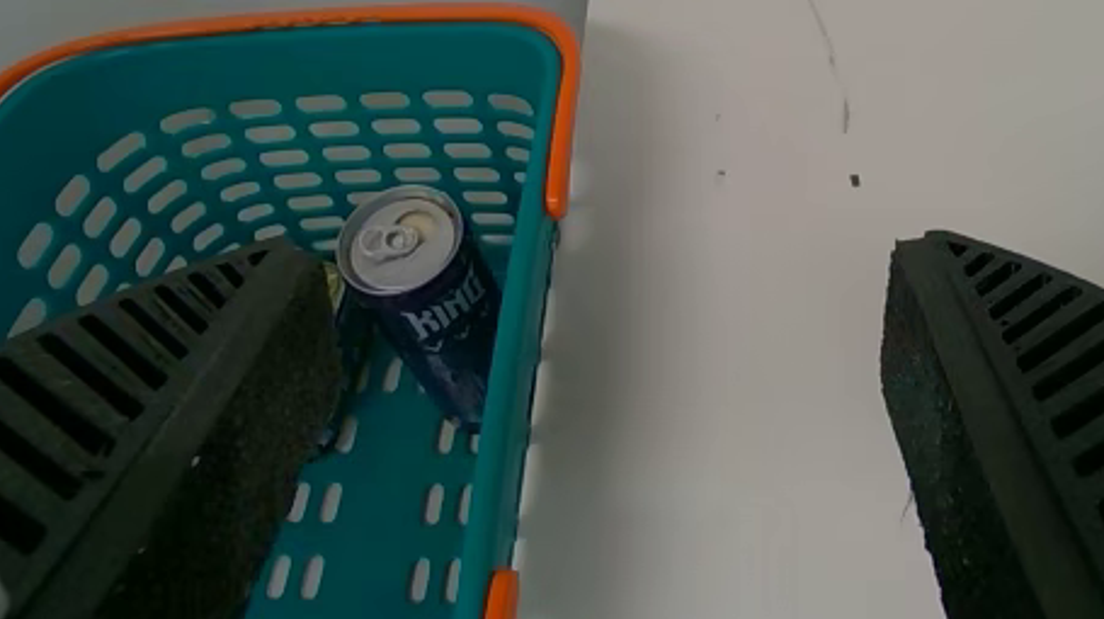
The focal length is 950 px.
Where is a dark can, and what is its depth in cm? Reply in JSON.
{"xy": [411, 263], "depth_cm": 39.5}
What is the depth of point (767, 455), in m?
0.34
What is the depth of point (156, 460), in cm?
8.1
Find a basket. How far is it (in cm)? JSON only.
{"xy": [124, 156], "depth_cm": 47.4}
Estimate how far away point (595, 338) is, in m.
0.38
